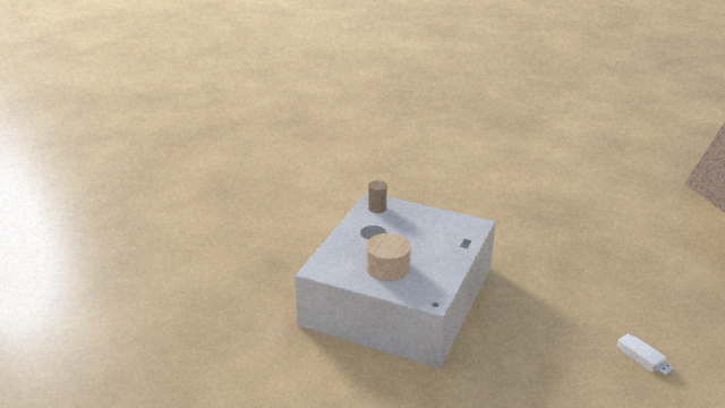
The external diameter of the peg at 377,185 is 12 mm.
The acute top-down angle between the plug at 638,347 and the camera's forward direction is 36 degrees.
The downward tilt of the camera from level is 32 degrees.
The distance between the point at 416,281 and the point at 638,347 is 131 mm.
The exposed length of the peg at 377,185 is 18 mm.
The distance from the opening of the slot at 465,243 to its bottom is 4 mm.
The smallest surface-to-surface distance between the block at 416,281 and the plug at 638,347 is 87 mm.
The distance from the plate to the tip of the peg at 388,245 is 16 mm.
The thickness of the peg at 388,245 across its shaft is 26 mm.
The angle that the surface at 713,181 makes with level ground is 65 degrees.
